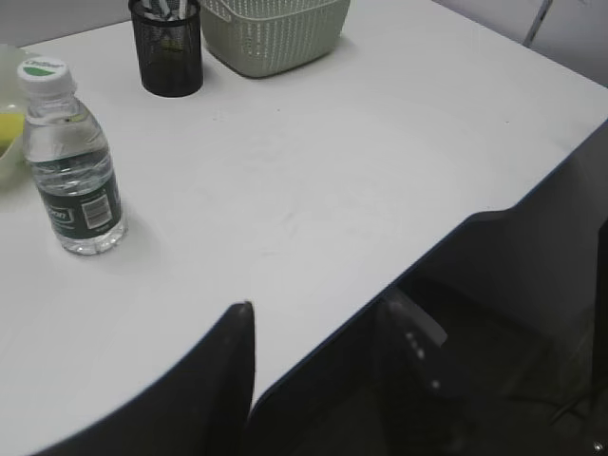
Operator: Depth reading at the point at (541, 319)?
Robot: 114.8 cm
Operator: how far away is the point at (548, 311) from the camera in this shot
Robot: 111.7 cm
Operator: The point at (133, 332) is how far from the camera?
Robot: 37.2 cm
Operator: What distance separates the point at (228, 142) from the camera?
Robot: 54.5 cm
